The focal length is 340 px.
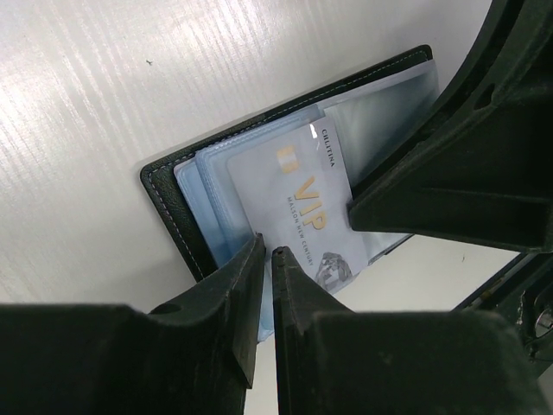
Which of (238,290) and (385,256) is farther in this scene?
(385,256)

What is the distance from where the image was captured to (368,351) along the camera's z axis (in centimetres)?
3.1

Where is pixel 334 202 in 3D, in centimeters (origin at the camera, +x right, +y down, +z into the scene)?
(2.7, -0.4, 16.6)

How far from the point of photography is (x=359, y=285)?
20.2 centimetres

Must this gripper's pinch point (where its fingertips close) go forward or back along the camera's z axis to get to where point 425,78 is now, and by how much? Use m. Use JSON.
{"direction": "forward", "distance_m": 0.029}

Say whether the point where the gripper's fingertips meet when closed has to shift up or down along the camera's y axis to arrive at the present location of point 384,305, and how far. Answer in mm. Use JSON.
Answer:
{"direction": "down", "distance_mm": 42}

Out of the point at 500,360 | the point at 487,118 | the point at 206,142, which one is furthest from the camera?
the point at 206,142

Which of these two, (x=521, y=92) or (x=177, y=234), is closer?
(x=521, y=92)

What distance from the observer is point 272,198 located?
0.151m

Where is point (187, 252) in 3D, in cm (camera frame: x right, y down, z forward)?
(-3.9, 1.7, 14.6)

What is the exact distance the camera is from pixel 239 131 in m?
0.145

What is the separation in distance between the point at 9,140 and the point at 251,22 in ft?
0.331

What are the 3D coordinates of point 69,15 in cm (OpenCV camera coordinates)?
(-7.1, -6.7, 11.4)

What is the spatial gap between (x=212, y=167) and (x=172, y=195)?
2.0 centimetres

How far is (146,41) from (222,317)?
0.108m

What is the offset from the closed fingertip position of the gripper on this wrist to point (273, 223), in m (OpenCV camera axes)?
(0.004, -0.013, 0.005)

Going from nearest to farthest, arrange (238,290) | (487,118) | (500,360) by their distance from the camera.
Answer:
(500,360)
(238,290)
(487,118)

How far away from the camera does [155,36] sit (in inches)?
4.97

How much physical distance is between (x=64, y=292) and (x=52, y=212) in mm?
33

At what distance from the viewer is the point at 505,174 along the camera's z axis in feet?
0.426

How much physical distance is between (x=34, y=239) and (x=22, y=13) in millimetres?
76

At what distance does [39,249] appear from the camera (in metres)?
0.125

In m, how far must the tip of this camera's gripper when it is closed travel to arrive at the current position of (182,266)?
0.037

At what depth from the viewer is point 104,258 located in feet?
0.447

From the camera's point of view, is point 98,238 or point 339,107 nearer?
point 98,238

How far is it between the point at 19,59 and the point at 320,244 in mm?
138

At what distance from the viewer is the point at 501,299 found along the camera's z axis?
284 mm
